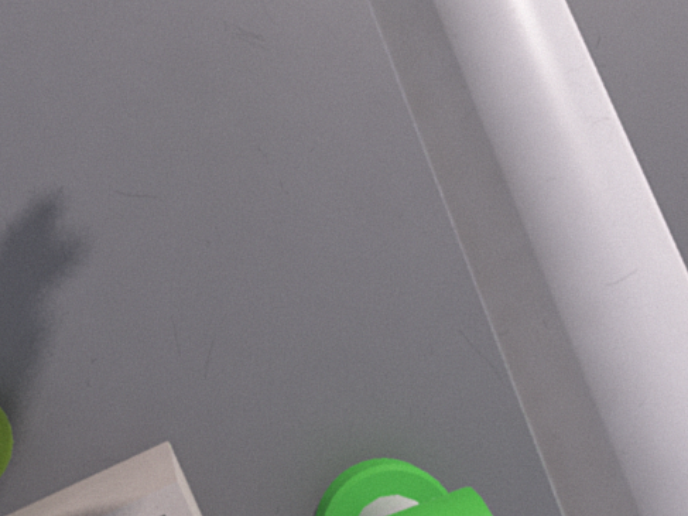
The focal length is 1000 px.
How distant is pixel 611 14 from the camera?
813 millimetres

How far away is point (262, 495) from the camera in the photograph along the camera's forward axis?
0.74 meters

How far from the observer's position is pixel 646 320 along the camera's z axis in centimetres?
28.7

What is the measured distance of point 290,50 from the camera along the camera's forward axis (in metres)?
0.76

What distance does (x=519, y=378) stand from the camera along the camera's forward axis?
306mm

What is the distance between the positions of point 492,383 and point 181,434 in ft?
0.79

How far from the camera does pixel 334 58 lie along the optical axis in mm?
766

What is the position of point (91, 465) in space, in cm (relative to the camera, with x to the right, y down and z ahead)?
(-18.4, 15.1, 71.5)

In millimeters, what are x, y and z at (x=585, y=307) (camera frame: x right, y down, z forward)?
(68, 14, 289)

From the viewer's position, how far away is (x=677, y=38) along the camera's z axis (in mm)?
824

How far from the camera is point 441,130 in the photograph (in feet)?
1.06

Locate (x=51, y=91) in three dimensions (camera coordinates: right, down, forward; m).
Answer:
(-0.214, -0.122, 0.721)

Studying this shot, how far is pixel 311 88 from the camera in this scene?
2.497ft
